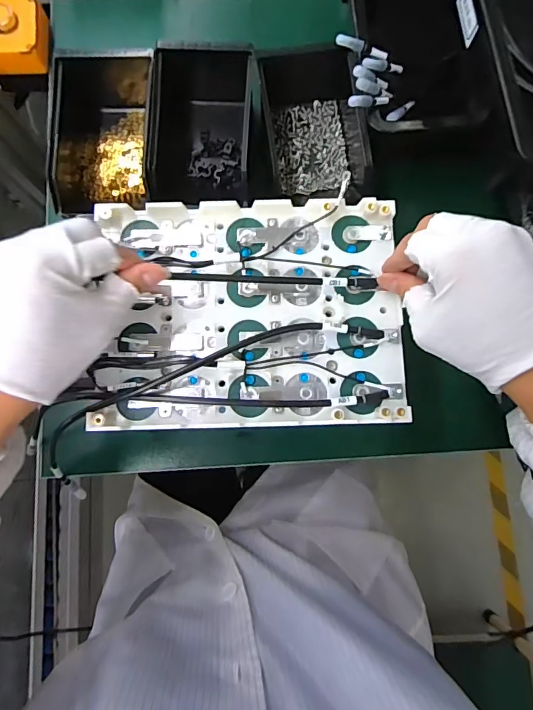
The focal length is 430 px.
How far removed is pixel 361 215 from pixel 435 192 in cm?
21.4

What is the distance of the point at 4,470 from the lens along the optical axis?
0.270 metres

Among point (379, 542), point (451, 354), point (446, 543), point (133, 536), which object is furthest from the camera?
point (446, 543)

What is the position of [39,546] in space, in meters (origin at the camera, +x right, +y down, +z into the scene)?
(-0.405, 0.342, 0.768)

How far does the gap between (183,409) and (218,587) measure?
0.791ft

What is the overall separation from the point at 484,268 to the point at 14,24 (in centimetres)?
59.7

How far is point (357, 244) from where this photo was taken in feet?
1.133

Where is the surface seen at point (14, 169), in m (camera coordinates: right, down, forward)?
(-0.320, -0.236, 0.546)

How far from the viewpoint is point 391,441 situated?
472 millimetres

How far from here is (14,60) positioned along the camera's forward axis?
51.0cm

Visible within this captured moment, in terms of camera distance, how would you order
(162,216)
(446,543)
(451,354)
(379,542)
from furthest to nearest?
(446,543), (379,542), (162,216), (451,354)

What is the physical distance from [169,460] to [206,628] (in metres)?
0.161

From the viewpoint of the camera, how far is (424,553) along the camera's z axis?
121.6cm

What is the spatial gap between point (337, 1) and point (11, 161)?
0.461 m

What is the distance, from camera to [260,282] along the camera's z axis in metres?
0.335

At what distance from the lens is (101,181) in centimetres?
50.4

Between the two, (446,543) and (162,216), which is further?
(446,543)

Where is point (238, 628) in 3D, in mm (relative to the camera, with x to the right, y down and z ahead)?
(-25, 246, 386)

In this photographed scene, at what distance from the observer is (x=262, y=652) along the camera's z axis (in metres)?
0.348

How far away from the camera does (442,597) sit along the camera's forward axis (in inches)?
46.23

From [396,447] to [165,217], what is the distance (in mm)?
334

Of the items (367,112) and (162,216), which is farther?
(367,112)
